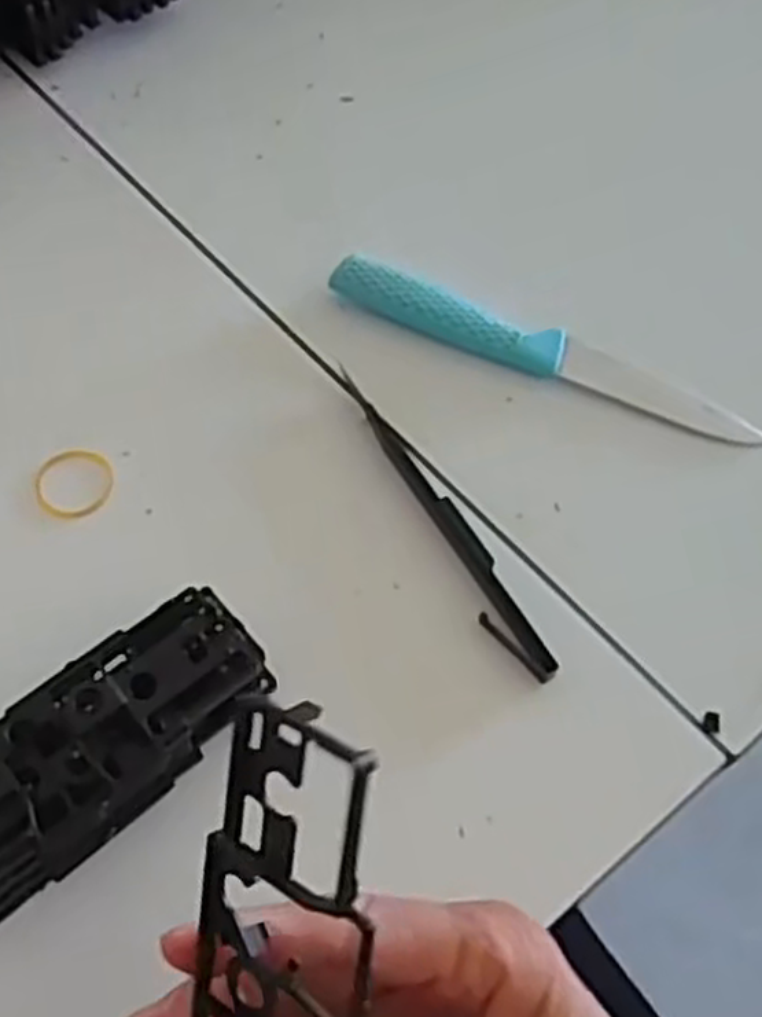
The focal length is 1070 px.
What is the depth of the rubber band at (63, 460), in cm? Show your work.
Edges: (33, 483), (114, 483)
Physical span ≈ 3.2 cm
Span in pixels = 114 - 33 = 81 px
Depth = focal length * physical span / span in pixels = 1070 * 3.2 / 81 = 42.3 cm
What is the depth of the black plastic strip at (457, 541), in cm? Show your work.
Edges: (340, 366), (531, 672)
Physical span ≈ 13.6 cm
Span in pixels = sqrt((531 - 340)^2 + (672 - 366)^2) = 361 px
Depth = focal length * physical span / span in pixels = 1070 * 13.6 / 361 = 40.3 cm
